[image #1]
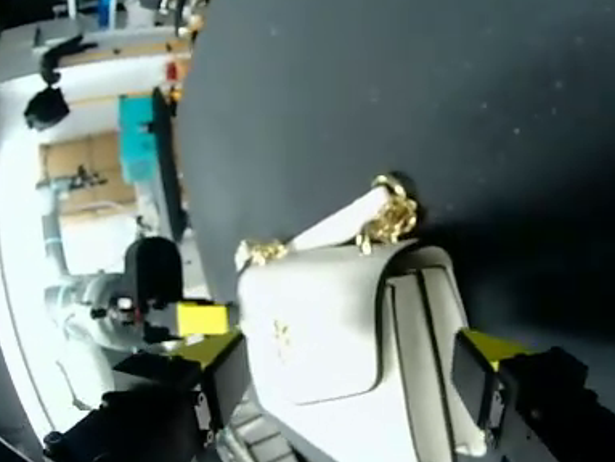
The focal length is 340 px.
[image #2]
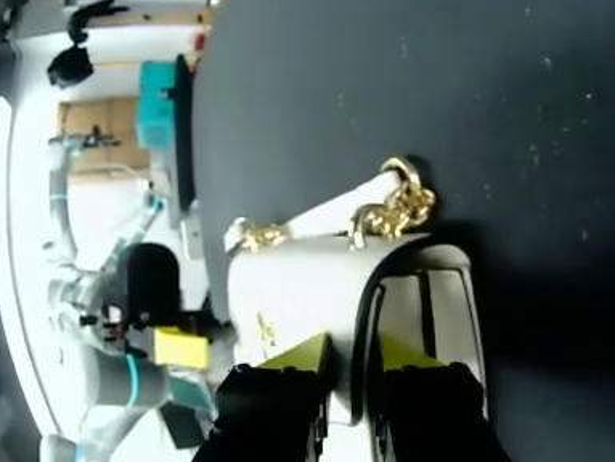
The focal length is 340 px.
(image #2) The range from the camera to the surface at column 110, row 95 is 2.748 metres.
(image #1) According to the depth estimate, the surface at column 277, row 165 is 0.291 metres from the camera.
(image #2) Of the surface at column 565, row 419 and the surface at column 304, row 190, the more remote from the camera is the surface at column 304, row 190.
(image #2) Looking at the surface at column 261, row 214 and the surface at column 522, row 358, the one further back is the surface at column 261, row 214.
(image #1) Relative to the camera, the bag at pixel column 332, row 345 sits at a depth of 0.155 metres.
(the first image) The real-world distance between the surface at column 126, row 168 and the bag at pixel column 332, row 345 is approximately 1.488 metres.
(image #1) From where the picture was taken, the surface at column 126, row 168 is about 1.351 metres away.
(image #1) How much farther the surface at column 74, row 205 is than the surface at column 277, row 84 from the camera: 2.304 metres.
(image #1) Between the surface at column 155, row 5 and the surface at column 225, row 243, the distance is 1.998 metres.
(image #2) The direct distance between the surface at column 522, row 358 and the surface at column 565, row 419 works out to 0.029 metres.
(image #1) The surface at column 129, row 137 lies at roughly 1.281 metres from the camera.
